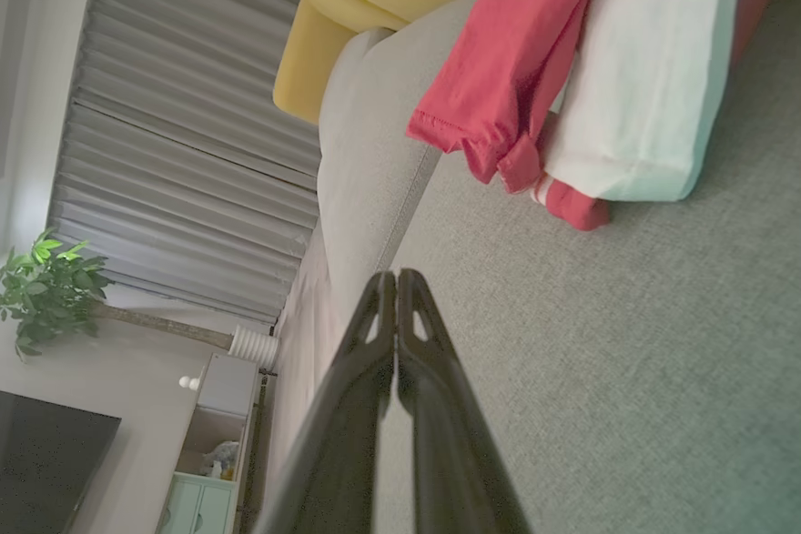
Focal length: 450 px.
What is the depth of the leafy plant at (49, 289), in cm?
314.1
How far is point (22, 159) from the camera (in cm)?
336.8
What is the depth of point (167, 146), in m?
3.521
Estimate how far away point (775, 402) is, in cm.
11.1
